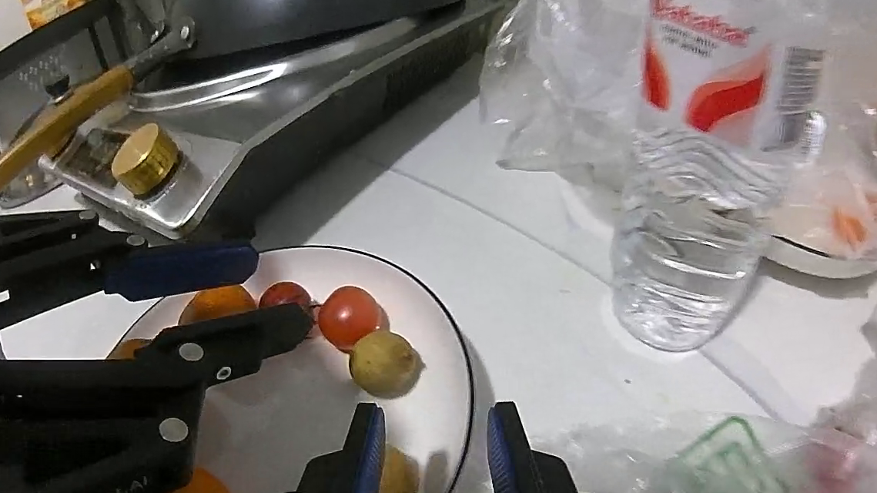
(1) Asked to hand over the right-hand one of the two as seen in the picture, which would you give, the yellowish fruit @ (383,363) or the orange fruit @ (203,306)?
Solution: The yellowish fruit.
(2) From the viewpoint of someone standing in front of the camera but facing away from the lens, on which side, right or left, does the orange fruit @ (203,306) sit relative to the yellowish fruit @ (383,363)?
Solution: Left.
